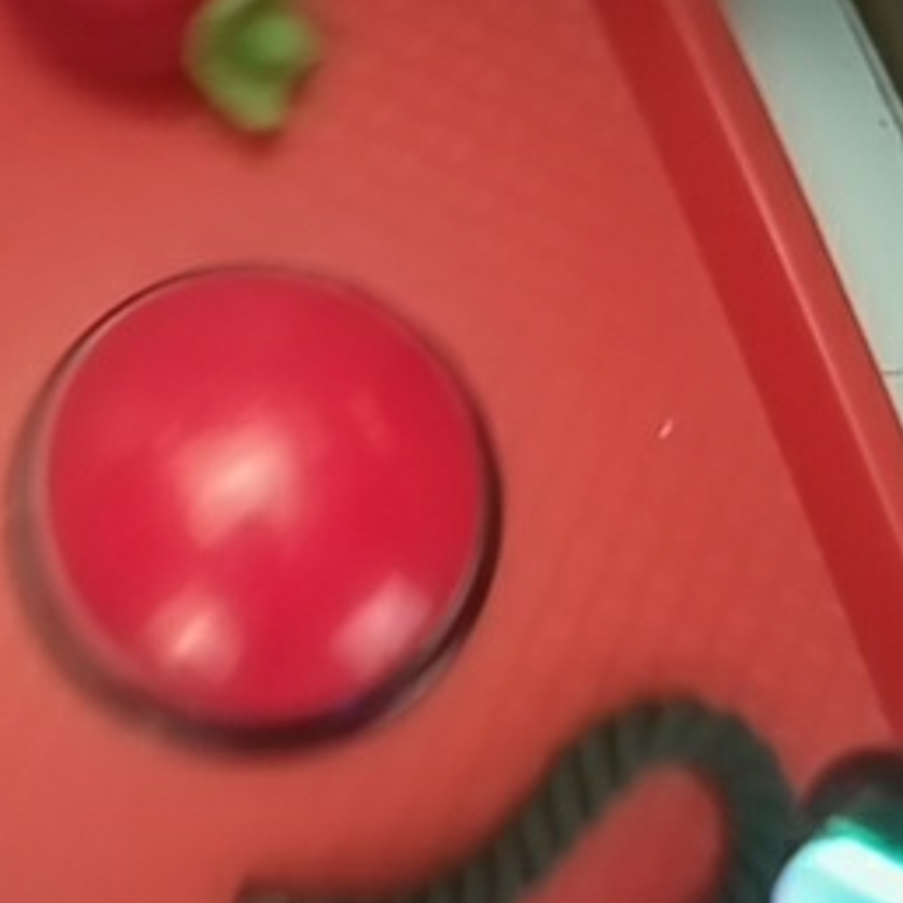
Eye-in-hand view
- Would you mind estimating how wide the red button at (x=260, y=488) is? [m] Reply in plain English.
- To fit around the red button at (x=260, y=488), the fingers should spread 0.074 meters.
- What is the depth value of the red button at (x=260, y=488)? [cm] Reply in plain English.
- Seen from the camera, the red button at (x=260, y=488) lies at a depth of 17.5 centimeters.
